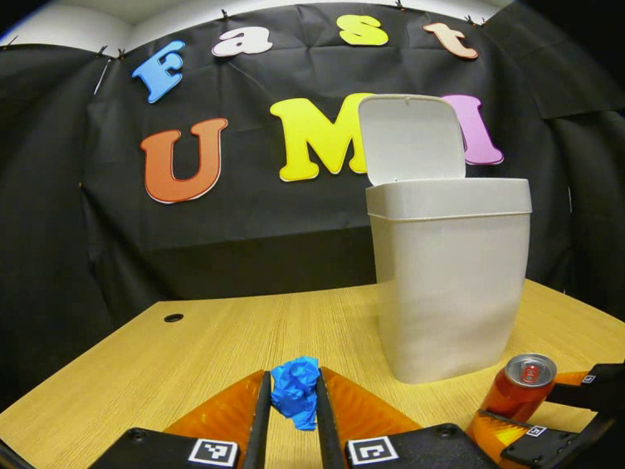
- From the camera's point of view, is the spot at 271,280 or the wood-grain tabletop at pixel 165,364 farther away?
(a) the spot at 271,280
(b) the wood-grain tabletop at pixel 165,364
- (a) the spot at 271,280
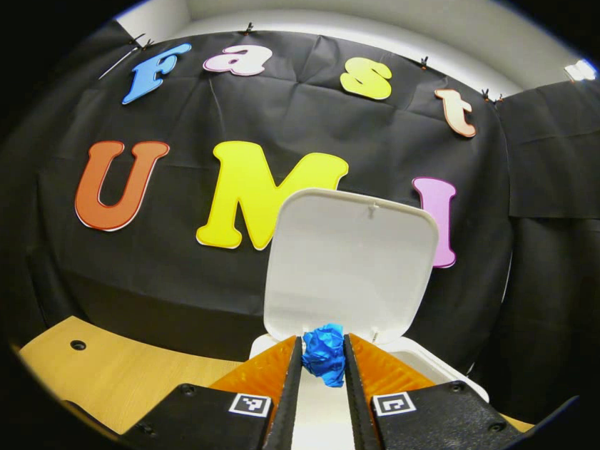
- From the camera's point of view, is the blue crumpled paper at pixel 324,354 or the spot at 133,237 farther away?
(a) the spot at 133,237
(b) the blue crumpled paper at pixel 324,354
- (a) the spot at 133,237
